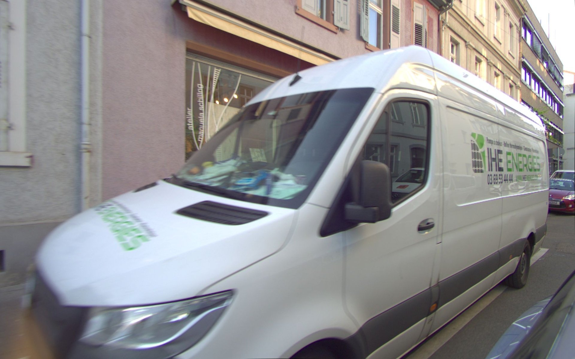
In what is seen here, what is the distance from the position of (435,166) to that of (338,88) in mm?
861

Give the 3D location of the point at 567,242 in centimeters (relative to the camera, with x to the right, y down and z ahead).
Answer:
(657, 148, 689)

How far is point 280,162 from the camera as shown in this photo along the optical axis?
2066 millimetres

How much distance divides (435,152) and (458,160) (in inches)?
20.2

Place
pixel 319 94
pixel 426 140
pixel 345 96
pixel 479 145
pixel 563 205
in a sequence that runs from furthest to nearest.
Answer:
pixel 563 205, pixel 479 145, pixel 426 140, pixel 319 94, pixel 345 96

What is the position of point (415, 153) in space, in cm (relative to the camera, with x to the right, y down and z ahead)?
(97, -16, 219)

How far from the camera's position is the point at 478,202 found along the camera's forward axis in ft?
8.82

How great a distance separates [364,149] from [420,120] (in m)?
0.77

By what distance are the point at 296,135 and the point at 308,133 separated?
8 cm

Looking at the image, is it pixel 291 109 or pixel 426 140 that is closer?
pixel 291 109

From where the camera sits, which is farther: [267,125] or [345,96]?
[267,125]

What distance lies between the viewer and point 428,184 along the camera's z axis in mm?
2129

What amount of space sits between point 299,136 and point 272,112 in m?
0.49

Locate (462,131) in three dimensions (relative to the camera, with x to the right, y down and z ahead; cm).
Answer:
(153, -37, 254)

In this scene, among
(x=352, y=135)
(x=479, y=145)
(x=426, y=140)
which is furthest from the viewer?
(x=479, y=145)

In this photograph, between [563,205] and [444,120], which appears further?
[563,205]

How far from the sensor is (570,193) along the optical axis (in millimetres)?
12144

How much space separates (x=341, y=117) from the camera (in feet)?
5.61

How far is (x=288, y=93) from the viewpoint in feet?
7.60

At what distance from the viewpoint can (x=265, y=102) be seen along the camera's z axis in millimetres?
2424

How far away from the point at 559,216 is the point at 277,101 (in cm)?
1440

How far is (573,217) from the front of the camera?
1131 cm

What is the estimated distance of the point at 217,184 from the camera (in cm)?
181
